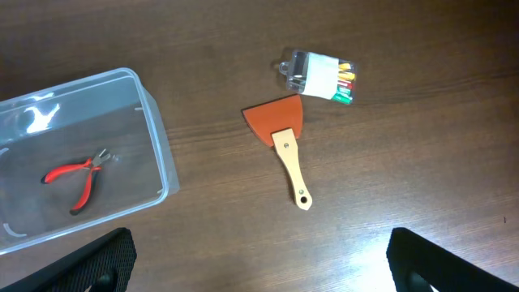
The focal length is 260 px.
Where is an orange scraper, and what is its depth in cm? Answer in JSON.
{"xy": [274, 118], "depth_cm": 43.4}
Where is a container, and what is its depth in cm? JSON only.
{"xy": [94, 113], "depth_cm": 43.0}
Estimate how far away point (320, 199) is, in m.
0.424
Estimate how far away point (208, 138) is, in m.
0.436
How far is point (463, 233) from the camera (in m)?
0.418
